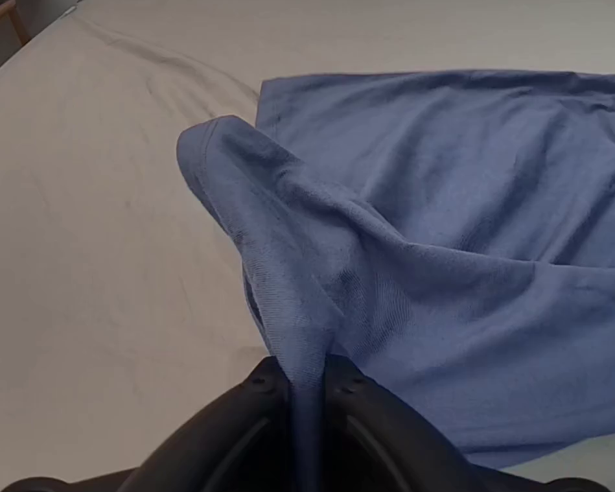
Tell which is farther away: the point at x=446, y=454 or the point at x=593, y=203.
Answer: point at x=593, y=203
From where the camera sits, does the point at x=435, y=165 lie nearer than the point at x=297, y=197? True or false?
Answer: False.
How far off is the point at x=69, y=443 from whoever took this picture? (Unit: m)
Answer: 0.174
What's the range from the camera to the point at x=307, y=430? (Unit: m)
Answer: 0.096
Between the point at x=446, y=454 and the point at x=297, y=197, what's the distance? (Unit: m)
Answer: 0.138
Find the distance between the point at x=471, y=385 and the camera. (Unit: m)
Answer: 0.162
Roughly how far is the point at x=69, y=443 from the point at x=471, y=385 in the actual scene? (Unit: m)
Answer: 0.228
